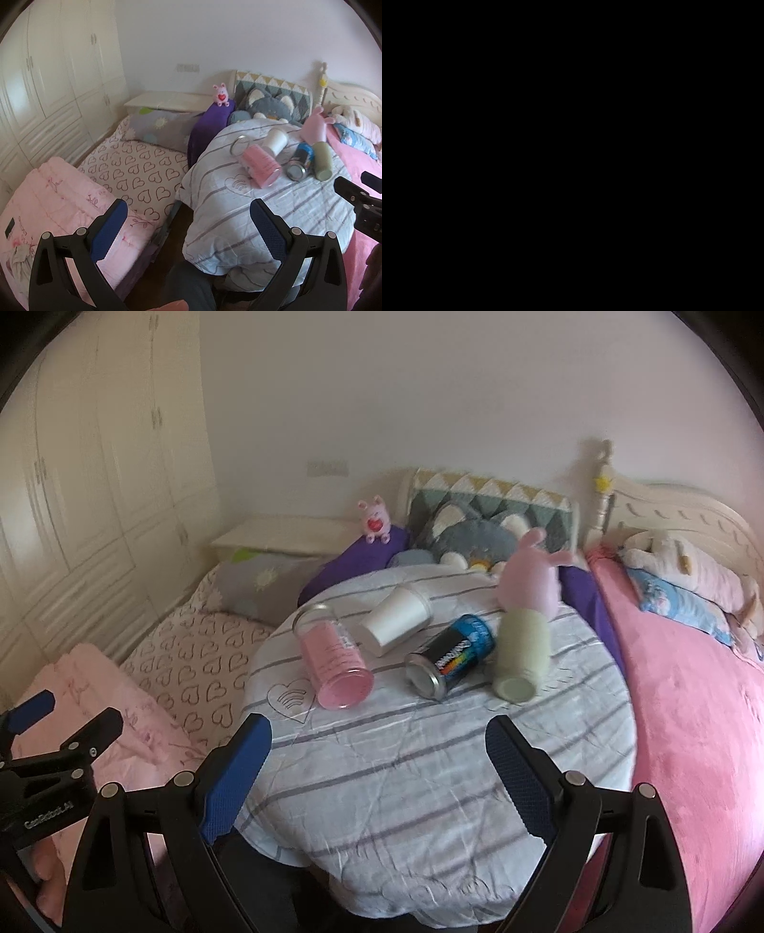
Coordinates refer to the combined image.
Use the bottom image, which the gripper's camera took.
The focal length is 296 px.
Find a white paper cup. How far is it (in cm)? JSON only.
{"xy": [399, 619], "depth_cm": 38.1}
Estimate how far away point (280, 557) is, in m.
1.220
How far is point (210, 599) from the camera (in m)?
1.212
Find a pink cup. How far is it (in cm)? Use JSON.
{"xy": [337, 660], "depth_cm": 31.0}
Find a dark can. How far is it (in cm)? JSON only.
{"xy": [452, 658], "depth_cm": 31.8}
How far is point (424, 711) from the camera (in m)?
0.329
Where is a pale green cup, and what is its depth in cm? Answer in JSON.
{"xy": [521, 658], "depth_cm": 30.5}
